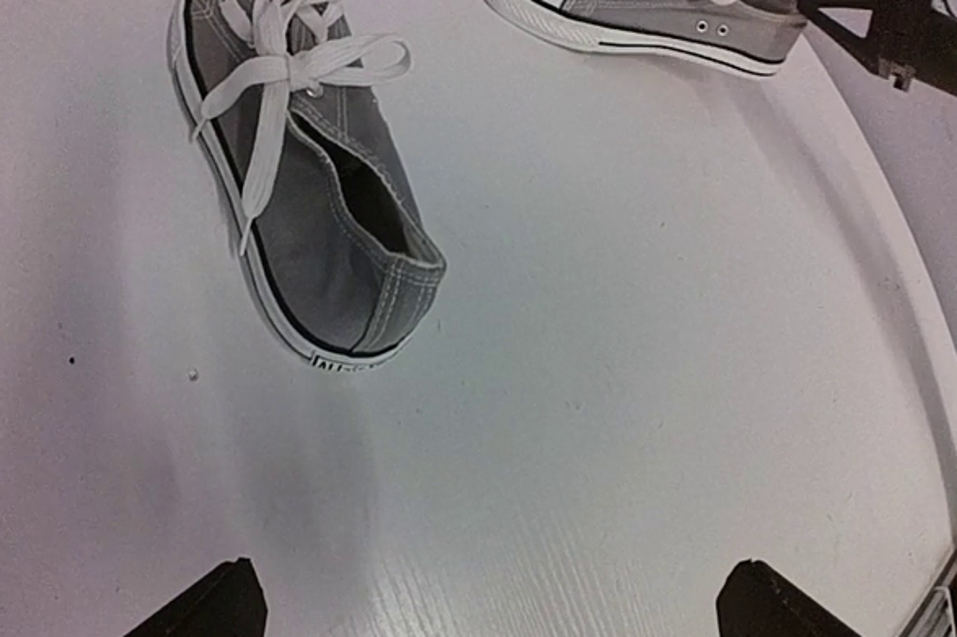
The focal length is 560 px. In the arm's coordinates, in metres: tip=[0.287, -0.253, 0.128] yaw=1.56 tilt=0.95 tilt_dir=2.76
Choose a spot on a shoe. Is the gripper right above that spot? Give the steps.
Shoe: pixel (734, 23)
Spot straight below the gripper: (351, 565)
Offset right in the picture: about 0.207 m
Offset up in the picture: about 0.343 m
Picture right, in the arm's axes = (cos(yaw), sin(yaw)) = (cos(1.56), sin(1.56)) = (0.011, 1.000)
Picture up, in the arm's axes = (-sin(yaw), cos(yaw)) = (-1.000, 0.011)
Move = offset right * picture right + offset up * picture up = 0.207 * (0.011, 1.000) + 0.343 * (-1.000, 0.011) = (-0.341, 0.211) m
Goal = tip + move = (0.287, -0.253) + (-0.341, 0.211) = (-0.054, -0.042) m
Distance to move = sqrt((-0.341)^2 + 0.211^2) = 0.401 m
Lined up (within 0.02 m)? 0.401 >= 0.02, so no
